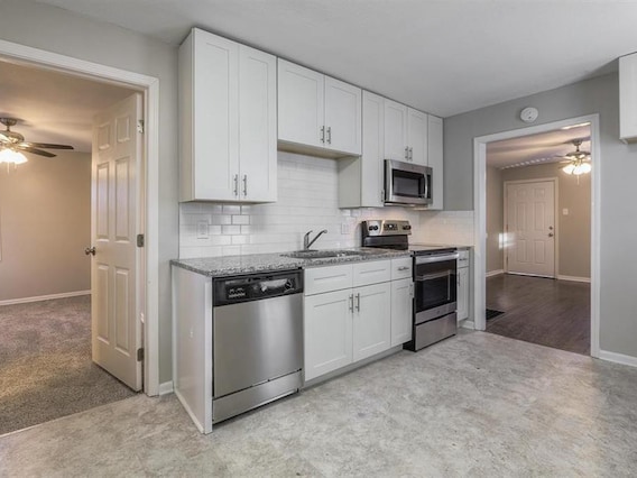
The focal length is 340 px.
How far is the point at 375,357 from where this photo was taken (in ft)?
9.72

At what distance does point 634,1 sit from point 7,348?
552 cm

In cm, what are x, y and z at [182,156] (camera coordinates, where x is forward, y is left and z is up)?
(238, 96, 58)

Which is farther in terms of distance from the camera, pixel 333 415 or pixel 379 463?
pixel 333 415

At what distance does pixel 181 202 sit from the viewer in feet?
7.95

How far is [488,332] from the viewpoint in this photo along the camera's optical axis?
3781mm

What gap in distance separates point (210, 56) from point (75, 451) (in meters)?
2.44

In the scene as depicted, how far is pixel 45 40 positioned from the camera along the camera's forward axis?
191cm

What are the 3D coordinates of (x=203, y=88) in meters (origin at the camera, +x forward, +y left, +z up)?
(2.23, 0.76, 0.99)

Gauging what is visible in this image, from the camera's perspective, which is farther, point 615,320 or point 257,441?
point 615,320

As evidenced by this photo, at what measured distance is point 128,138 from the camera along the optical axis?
2.42 meters

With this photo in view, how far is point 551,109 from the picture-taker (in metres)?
3.39

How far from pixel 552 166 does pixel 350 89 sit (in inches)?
240

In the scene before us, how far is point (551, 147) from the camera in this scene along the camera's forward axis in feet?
19.0

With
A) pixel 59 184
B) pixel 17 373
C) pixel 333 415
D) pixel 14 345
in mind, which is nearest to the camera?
pixel 333 415

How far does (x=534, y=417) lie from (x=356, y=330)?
1216mm

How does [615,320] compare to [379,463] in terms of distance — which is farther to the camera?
[615,320]

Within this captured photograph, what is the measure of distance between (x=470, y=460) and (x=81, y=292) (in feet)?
20.4

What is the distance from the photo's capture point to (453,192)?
13.7 ft

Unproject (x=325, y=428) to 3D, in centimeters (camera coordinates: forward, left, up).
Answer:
(199, -4, -109)

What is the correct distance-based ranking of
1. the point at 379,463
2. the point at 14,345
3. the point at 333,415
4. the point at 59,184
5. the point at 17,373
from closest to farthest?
1. the point at 379,463
2. the point at 333,415
3. the point at 17,373
4. the point at 14,345
5. the point at 59,184

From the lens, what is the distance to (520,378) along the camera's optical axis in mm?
2654

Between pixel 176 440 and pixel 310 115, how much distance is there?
2.43 meters
